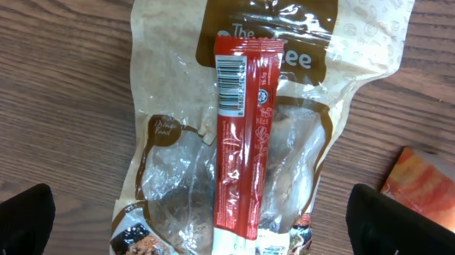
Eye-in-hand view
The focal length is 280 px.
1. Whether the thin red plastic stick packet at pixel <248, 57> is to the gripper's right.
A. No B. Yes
B. Yes
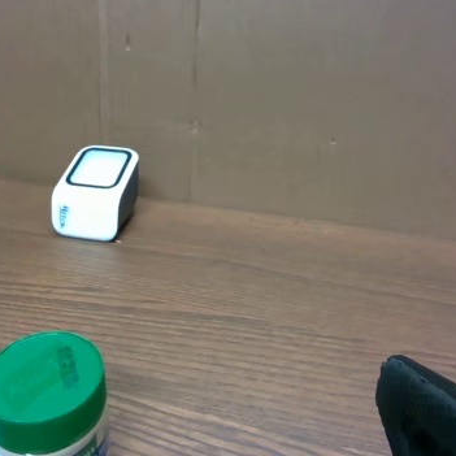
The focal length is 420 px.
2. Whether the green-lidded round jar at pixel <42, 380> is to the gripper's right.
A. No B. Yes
A. No
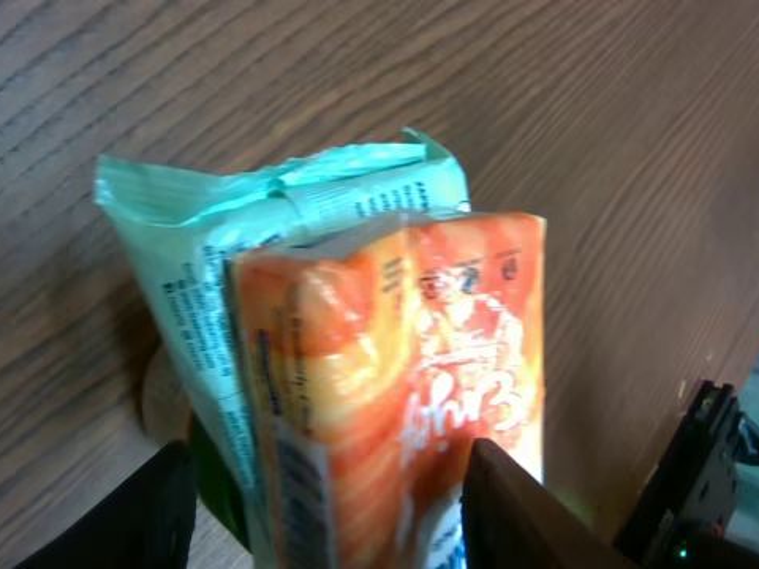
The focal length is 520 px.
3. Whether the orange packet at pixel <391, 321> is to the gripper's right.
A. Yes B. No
A. Yes
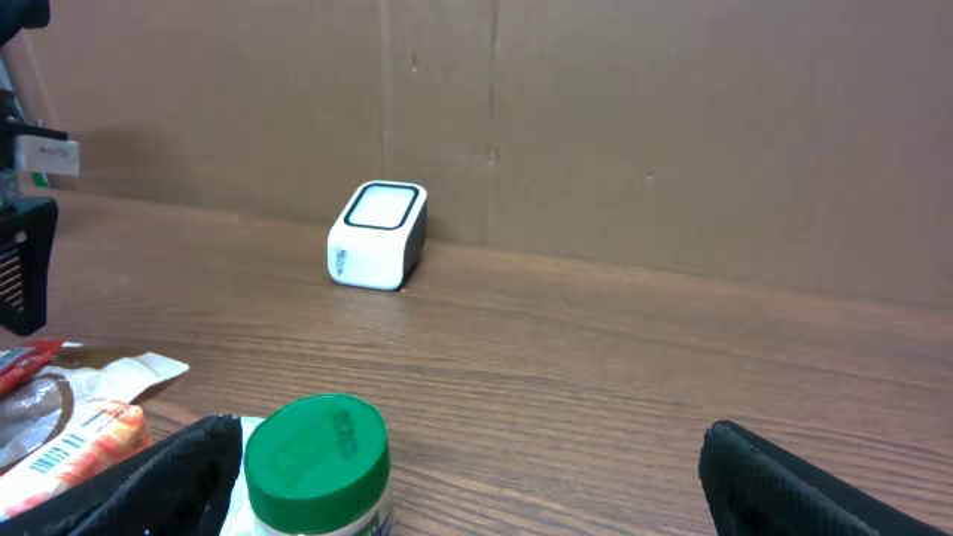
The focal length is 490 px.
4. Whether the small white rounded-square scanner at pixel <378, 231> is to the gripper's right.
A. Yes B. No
B. No
